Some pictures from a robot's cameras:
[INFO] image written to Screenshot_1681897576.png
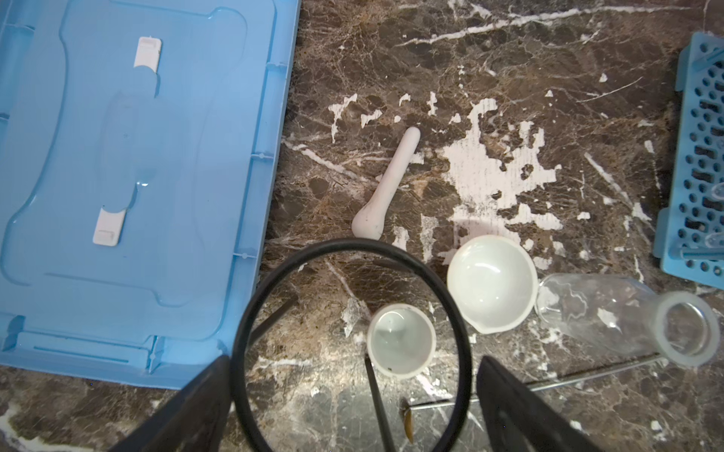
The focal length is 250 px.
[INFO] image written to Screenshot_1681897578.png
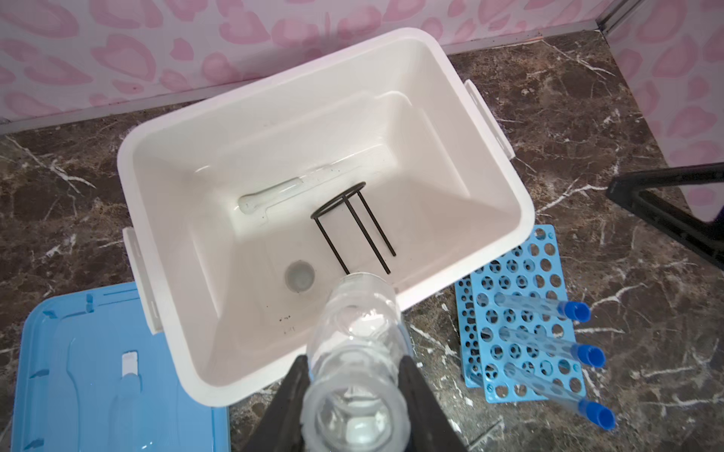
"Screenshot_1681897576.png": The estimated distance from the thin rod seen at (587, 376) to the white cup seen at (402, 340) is 16.0 centimeters.
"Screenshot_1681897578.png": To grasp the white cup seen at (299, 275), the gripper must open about 3.9 centimeters.
